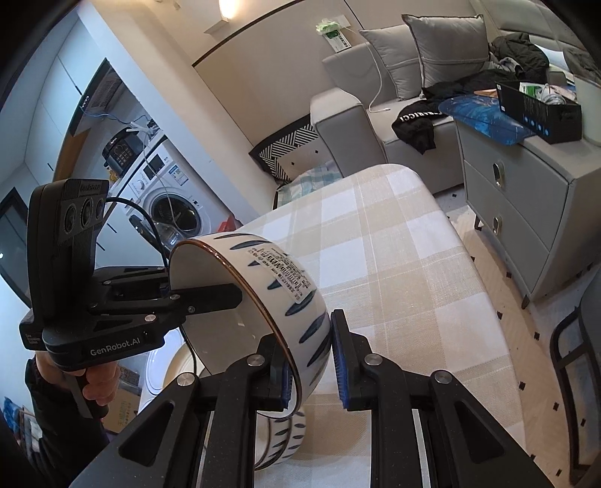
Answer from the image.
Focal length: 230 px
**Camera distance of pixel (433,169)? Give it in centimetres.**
approx. 75.7cm

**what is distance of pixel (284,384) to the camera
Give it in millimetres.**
approx. 72mm

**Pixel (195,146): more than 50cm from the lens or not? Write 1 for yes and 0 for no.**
1

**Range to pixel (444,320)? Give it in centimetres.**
approx. 21.1cm

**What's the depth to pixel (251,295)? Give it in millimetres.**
approx. 80mm

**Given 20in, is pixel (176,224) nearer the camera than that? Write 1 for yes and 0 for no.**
0

